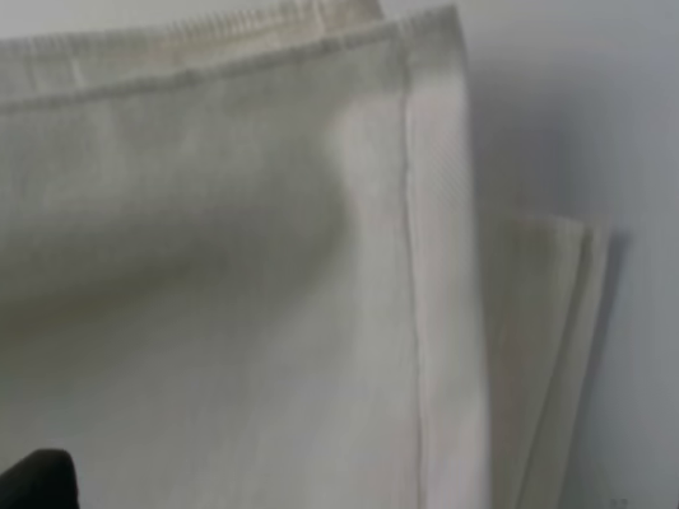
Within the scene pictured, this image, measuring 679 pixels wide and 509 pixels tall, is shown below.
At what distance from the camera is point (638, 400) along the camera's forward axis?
226 mm

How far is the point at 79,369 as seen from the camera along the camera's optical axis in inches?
10.13

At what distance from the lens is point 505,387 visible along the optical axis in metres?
0.232

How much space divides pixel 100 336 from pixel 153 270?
0.095 ft

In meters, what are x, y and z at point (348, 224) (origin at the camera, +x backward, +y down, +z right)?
(-0.250, -0.010, 0.003)

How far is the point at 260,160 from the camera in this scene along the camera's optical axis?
25.1cm

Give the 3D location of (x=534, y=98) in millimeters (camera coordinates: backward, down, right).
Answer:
(-254, -51, 63)

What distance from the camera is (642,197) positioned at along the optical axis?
0.240 m

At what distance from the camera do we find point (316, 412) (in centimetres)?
24.2

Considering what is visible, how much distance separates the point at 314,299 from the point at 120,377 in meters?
0.068

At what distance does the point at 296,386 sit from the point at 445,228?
6.8cm

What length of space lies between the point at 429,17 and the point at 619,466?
0.145 meters

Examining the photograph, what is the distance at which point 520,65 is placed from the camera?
25.7 centimetres

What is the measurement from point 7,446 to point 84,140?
102 millimetres

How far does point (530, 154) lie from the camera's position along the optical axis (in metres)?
0.249

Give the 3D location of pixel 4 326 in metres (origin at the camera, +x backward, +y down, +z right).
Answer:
(-0.257, 0.024, -0.110)

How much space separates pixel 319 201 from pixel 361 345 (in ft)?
0.160

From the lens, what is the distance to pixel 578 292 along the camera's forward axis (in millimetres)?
236
